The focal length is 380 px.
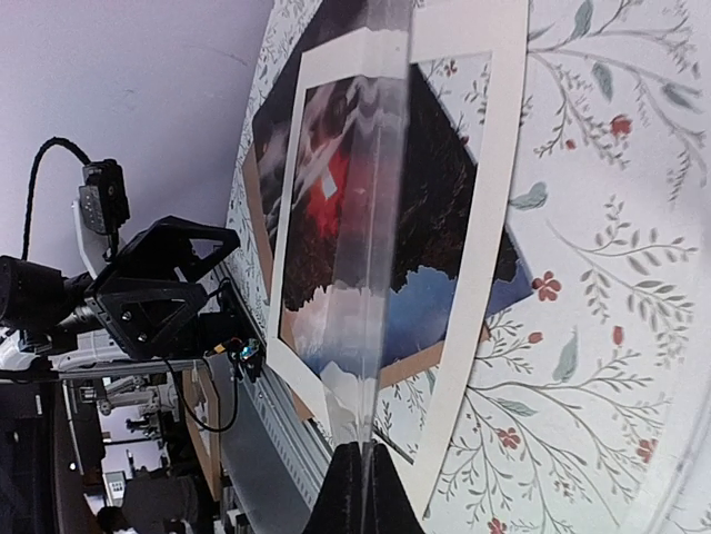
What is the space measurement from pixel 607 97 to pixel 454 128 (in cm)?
10.5

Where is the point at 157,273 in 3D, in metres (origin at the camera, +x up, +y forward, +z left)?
(-0.007, 0.311, 0.181)

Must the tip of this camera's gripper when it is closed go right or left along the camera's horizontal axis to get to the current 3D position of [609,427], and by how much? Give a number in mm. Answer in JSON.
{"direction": "right", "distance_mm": 128}

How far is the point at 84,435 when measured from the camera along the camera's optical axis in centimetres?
81.2

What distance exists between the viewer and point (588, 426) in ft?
0.533

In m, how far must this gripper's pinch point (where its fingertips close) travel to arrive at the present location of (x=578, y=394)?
0.139

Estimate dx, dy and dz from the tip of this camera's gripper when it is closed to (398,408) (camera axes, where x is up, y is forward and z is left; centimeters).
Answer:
(-6.3, 19.5, -3.1)

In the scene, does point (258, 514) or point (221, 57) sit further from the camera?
point (258, 514)

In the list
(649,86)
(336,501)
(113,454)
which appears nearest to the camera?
(336,501)

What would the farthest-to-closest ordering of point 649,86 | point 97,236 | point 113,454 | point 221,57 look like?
1. point 113,454
2. point 221,57
3. point 97,236
4. point 649,86

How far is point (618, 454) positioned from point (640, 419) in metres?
0.023

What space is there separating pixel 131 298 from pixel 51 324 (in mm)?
119

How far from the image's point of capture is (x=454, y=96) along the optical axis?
0.232 meters

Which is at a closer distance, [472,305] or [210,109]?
[472,305]

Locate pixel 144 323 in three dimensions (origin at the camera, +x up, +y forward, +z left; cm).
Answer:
(-4.3, 24.7, 15.6)

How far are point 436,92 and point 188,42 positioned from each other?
1.676ft

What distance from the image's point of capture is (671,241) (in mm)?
131

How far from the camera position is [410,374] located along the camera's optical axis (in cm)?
27.7

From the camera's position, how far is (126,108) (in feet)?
1.716

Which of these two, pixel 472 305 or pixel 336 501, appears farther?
pixel 472 305

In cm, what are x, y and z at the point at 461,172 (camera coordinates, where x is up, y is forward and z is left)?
(5.9, 23.3, -6.7)

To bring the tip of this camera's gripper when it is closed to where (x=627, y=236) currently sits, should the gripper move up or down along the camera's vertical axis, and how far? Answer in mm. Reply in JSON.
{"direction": "up", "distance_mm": 66}

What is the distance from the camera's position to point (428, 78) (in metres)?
0.251

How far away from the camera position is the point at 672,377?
0.420 ft

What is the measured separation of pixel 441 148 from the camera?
0.806ft

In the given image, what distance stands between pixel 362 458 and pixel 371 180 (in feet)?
0.828

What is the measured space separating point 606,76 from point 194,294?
0.917 feet
